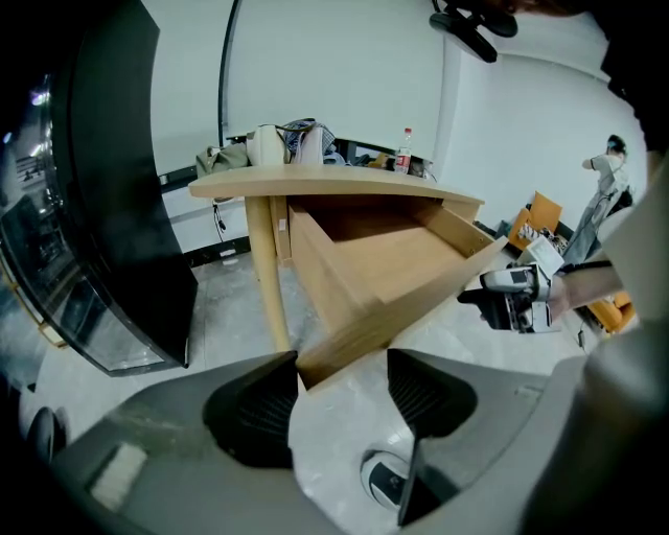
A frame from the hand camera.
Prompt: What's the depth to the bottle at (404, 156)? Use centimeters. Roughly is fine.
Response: Around 61 cm

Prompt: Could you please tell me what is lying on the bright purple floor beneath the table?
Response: The floor is actually pale grey.

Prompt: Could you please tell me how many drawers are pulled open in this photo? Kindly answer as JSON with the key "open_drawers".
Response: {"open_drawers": 1}

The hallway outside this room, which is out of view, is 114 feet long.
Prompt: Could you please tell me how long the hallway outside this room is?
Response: The hallway outside this room is 114 feet long.

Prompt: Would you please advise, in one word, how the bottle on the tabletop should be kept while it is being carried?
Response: Upright

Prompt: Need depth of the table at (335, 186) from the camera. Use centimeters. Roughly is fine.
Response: Around 15 cm

